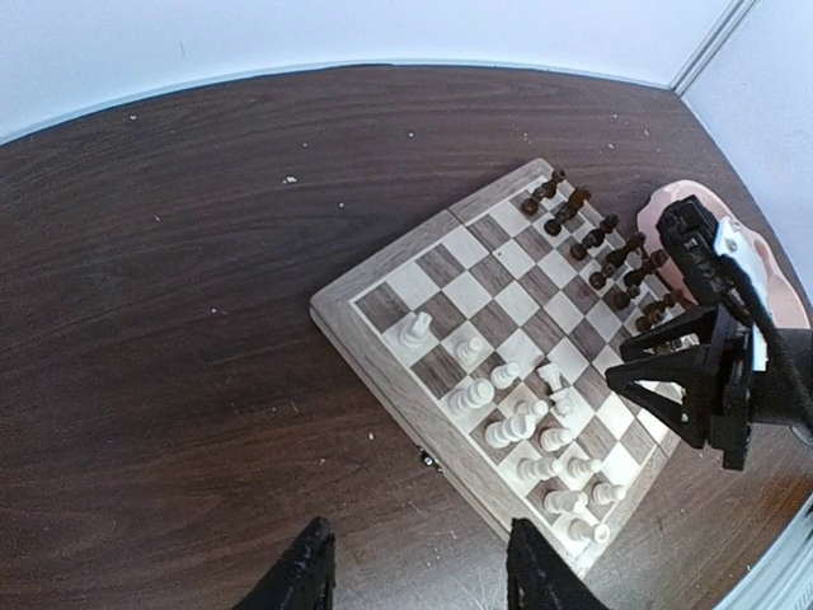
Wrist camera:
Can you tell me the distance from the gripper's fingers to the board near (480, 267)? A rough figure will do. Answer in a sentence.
The board is 269 millimetres away.
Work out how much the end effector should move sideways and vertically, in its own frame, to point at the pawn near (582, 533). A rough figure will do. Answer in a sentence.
Shift 115 millimetres right and 163 millimetres down.
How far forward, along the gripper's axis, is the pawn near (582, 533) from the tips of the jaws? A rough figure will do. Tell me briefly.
Around 116 millimetres forward.
